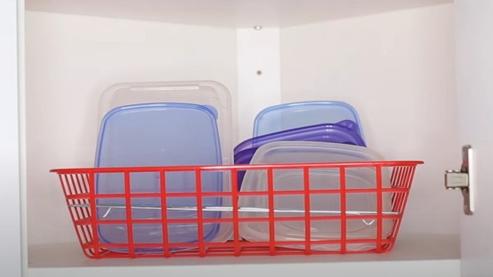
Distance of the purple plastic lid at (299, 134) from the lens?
998 mm
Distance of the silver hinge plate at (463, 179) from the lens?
825 mm
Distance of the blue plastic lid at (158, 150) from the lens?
952 mm
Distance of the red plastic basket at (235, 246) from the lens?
868 mm
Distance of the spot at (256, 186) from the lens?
922 mm
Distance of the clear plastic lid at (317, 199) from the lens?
939 mm
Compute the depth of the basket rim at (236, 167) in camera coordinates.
863 mm
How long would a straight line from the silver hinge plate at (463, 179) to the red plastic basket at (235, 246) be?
227 mm
